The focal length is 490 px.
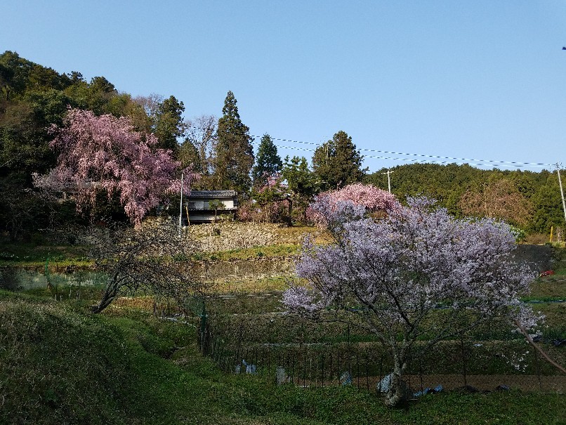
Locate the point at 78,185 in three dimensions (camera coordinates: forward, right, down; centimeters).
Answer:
(3123, -1306, -175)

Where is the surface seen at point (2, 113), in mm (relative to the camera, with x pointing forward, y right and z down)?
(31469, -18031, -6364)

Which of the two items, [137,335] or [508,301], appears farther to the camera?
[137,335]

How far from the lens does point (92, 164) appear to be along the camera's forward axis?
31.6m

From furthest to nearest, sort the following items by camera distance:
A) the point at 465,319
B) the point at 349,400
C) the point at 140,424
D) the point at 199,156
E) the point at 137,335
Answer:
the point at 199,156 > the point at 465,319 > the point at 137,335 > the point at 349,400 > the point at 140,424

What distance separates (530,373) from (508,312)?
1980 mm

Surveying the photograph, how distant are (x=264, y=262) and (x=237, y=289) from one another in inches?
161

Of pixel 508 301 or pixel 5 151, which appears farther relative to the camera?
pixel 5 151

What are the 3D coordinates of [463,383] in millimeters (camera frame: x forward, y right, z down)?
(11188, 4116, 3899)

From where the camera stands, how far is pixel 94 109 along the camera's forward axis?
35438mm

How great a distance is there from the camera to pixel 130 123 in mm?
35688

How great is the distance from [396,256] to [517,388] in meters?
3.93

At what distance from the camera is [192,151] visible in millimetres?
41438

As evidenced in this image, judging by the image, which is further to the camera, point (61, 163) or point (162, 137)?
point (162, 137)

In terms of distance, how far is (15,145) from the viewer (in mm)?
29422

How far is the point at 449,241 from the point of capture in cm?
1009

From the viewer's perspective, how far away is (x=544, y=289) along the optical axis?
20578mm

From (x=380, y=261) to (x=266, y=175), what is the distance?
42.5m

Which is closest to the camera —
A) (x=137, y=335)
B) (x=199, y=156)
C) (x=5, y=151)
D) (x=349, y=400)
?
(x=349, y=400)

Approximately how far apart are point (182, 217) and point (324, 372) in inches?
1014

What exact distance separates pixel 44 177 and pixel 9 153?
2.31m

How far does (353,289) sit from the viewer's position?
980 centimetres

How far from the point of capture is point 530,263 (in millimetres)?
24328
